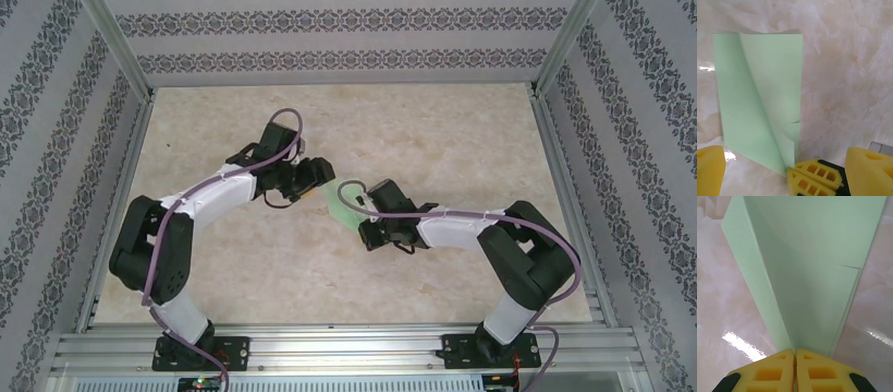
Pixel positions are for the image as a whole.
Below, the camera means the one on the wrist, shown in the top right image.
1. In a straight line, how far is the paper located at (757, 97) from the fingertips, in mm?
104
